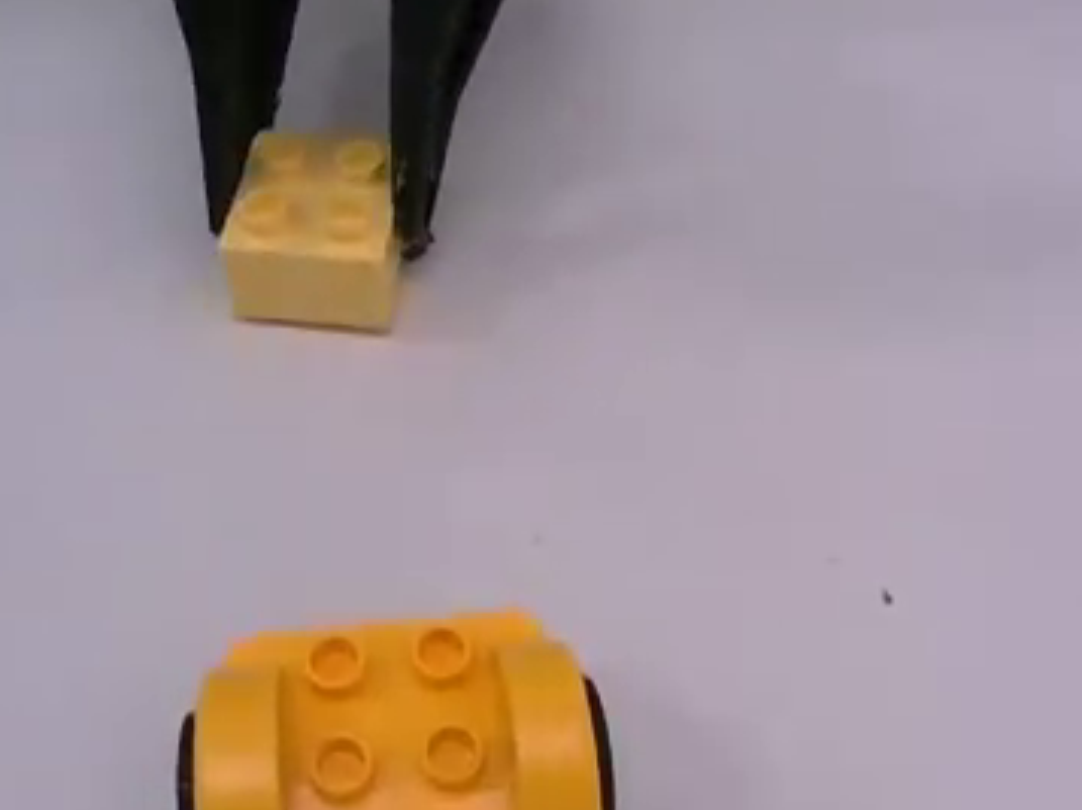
Question: closer to camera: the pale yellow block located at (307, 244) or the yellow car?
Answer: The yellow car.

Question: Looking at the picture, what's the actual width of the pale yellow block located at (307, 244)? Roughly is fine.
Answer: 3 centimeters.

Question: Estimate how far the pale yellow block located at (307, 244) lies from the yellow car located at (395, 790) in the physical scene. Roughly is fine.
Answer: 11 centimeters.

